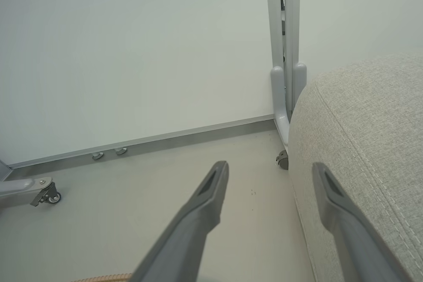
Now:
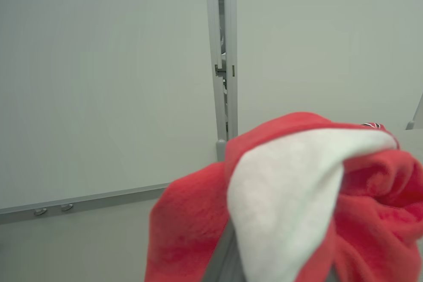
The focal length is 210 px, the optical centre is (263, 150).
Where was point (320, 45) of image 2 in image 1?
out of view
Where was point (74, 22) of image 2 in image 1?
out of view
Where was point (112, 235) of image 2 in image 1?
[168, 180]
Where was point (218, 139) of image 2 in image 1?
[273, 66]
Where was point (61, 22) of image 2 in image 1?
out of view
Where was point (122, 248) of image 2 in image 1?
[179, 193]
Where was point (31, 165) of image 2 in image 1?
[77, 109]
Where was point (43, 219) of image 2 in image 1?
[104, 163]
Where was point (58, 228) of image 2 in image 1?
[118, 172]
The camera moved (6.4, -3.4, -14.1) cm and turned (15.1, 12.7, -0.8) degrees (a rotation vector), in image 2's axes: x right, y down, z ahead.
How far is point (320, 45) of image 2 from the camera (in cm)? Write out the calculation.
In image 1: out of view, so can't triangulate
Depth by eye ≈ 70.8 cm
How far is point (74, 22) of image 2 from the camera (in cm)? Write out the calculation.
In image 1: out of view, so can't triangulate
Depth by eye ≈ 48.2 cm
